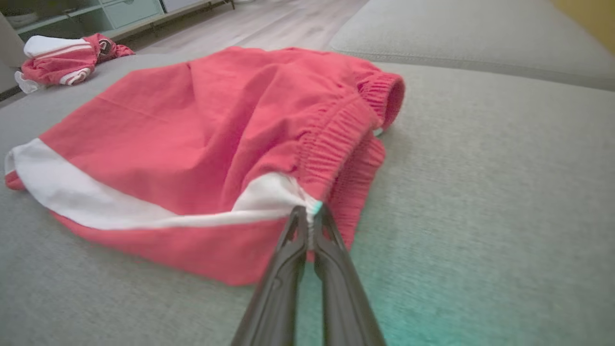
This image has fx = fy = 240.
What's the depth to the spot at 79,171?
About 166 mm
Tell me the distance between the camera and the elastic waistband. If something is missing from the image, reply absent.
About 104 mm
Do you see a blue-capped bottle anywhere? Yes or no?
No
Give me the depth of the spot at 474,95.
About 218 mm
